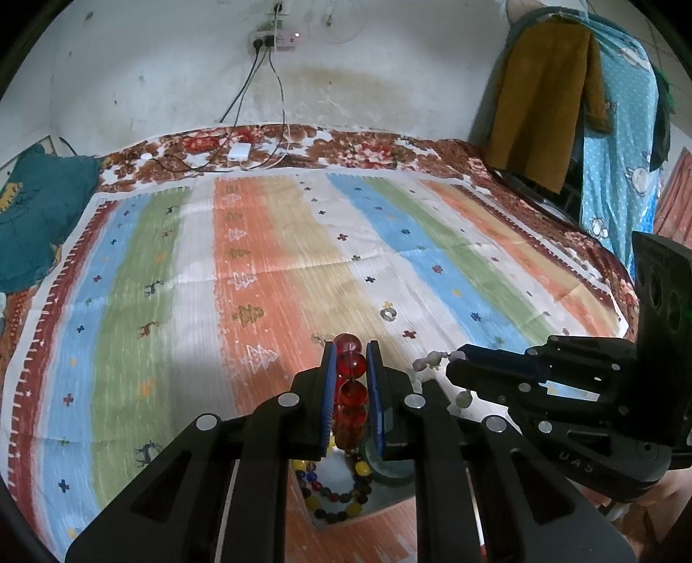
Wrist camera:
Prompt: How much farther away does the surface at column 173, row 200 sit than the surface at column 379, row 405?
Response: Roughly 429 mm.

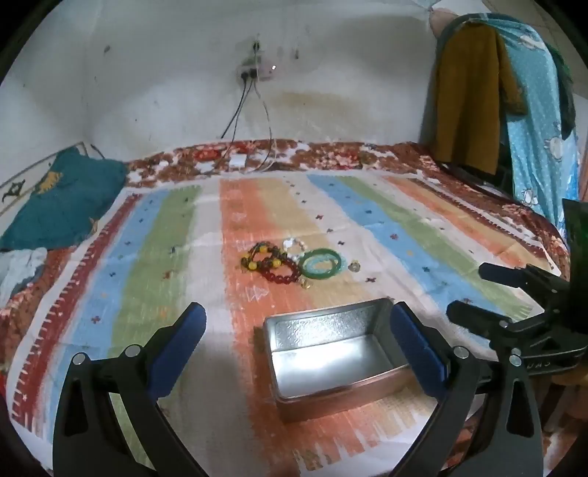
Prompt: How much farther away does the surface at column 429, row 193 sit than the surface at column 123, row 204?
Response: Roughly 231 mm.

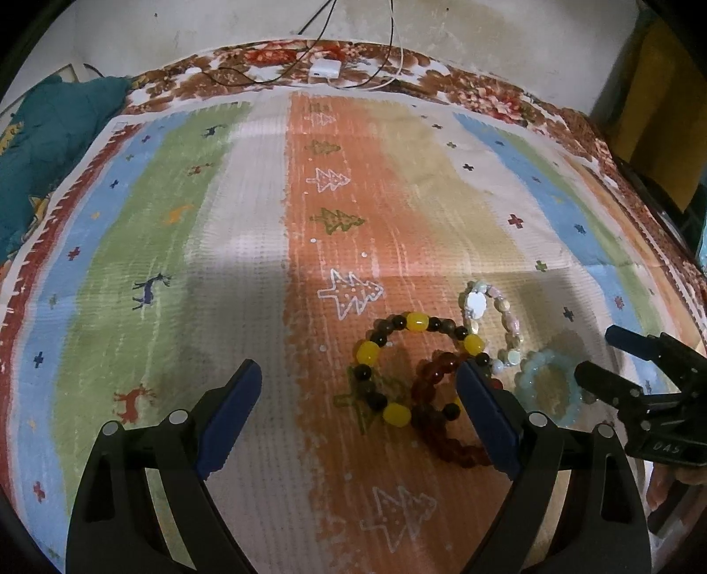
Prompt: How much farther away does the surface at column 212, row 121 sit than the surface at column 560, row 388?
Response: Roughly 149 mm.

